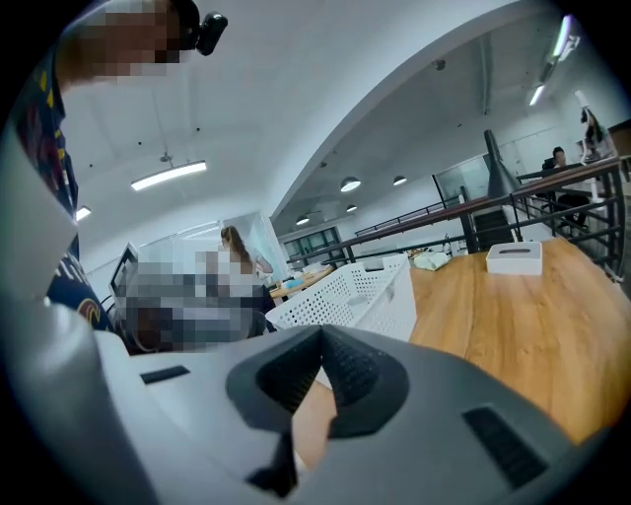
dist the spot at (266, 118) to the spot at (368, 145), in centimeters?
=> 287.0 cm
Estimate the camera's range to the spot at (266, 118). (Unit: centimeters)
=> 210.2 cm
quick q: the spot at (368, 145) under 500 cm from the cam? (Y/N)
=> Y
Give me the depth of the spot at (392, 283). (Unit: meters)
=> 0.277 m
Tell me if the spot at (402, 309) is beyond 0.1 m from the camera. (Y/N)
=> Y
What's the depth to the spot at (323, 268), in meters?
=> 1.890 m
